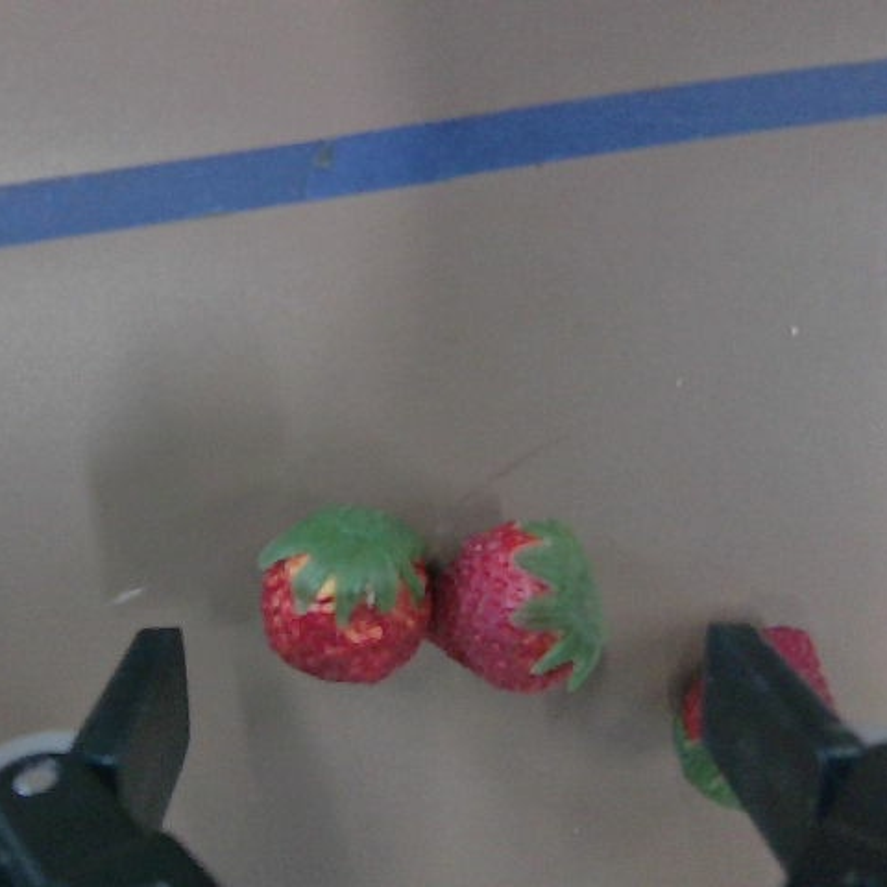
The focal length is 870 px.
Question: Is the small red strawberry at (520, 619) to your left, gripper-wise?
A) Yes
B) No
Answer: B) No

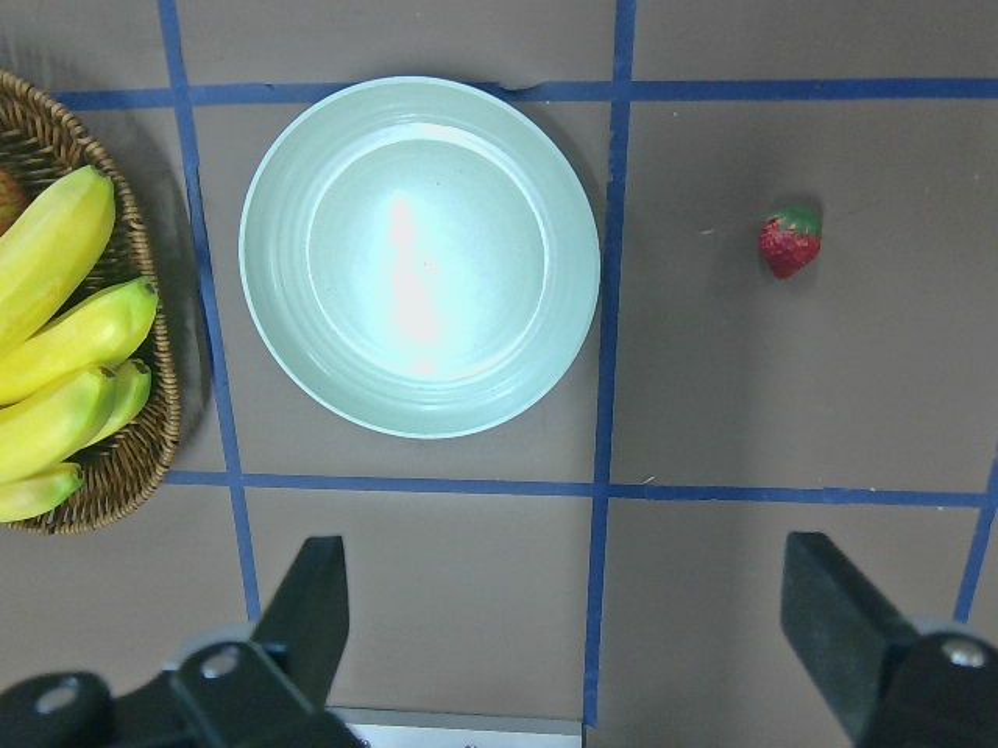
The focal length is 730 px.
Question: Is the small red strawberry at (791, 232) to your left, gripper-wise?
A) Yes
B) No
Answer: B) No

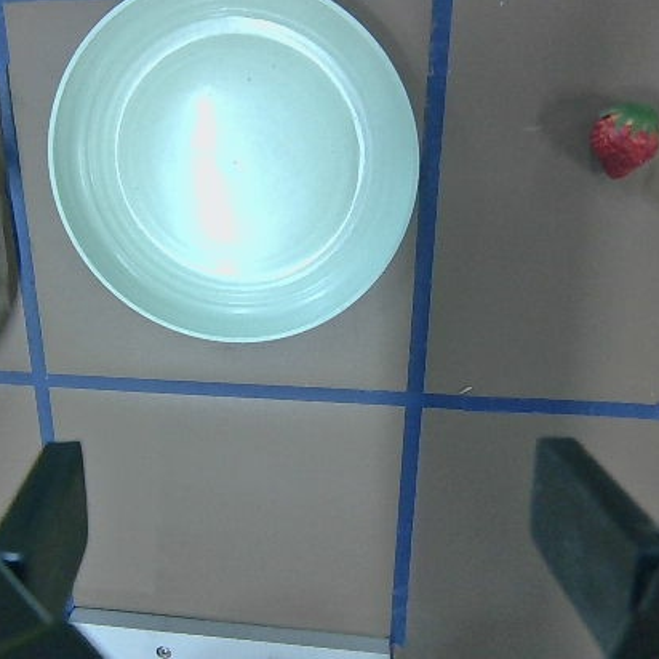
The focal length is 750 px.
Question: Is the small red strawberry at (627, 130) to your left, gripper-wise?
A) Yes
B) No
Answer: B) No

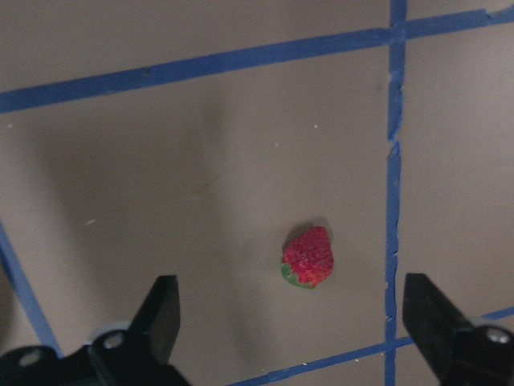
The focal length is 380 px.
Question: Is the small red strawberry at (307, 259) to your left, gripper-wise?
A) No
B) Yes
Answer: A) No

